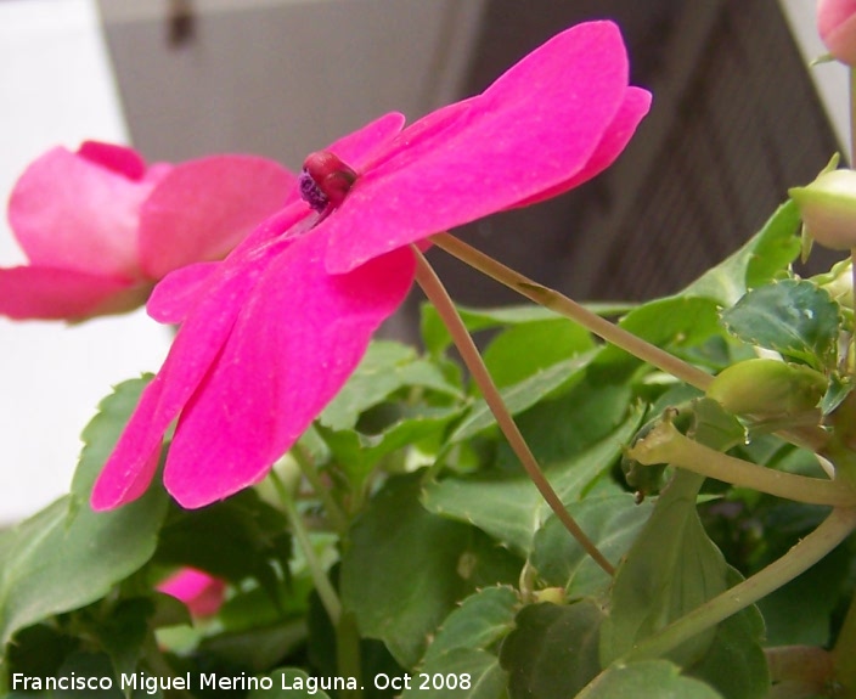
> From end to end, how long is the green stem at column 602, row 328? Round it.
3 centimeters
> The green stem at column 602, row 328 is how far from the camera? Round it.
9 centimeters
> How far into the scene is the green leaf at column 518, row 491, counting from the camera? Round it.
12 centimeters
> Need depth of the pink petal at column 489, row 148 from the camera. Round it.
9 centimeters
